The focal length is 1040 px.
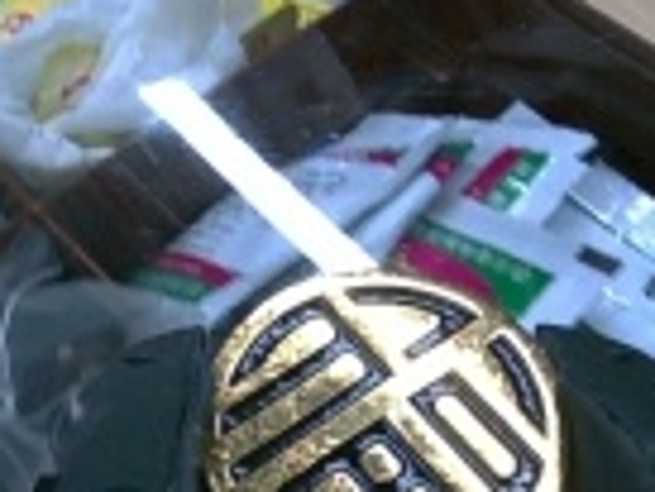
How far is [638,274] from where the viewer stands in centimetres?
22.9

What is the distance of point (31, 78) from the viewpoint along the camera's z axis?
262 mm

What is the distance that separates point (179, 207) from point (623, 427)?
178mm

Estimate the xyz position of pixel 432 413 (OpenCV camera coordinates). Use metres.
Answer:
(0.009, 0.014, 0.087)

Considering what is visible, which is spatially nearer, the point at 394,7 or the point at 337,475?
the point at 337,475

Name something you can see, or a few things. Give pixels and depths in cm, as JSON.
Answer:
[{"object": "round gold-and-black knob", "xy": [380, 446], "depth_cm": 8.5}]

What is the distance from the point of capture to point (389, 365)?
0.089m

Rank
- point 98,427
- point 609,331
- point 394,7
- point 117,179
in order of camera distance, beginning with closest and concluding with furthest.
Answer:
point 98,427 < point 609,331 < point 117,179 < point 394,7

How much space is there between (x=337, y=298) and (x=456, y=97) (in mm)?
206

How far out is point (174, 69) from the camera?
0.873 ft

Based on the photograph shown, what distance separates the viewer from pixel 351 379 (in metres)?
0.088

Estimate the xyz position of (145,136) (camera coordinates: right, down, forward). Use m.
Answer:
(-0.044, -0.026, 0.250)

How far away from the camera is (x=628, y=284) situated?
0.727 feet

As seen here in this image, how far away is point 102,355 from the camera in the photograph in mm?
208

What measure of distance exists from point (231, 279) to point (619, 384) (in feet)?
0.482

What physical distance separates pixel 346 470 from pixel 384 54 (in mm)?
219

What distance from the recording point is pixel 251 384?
0.089 m

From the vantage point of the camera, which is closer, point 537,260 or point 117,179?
point 537,260
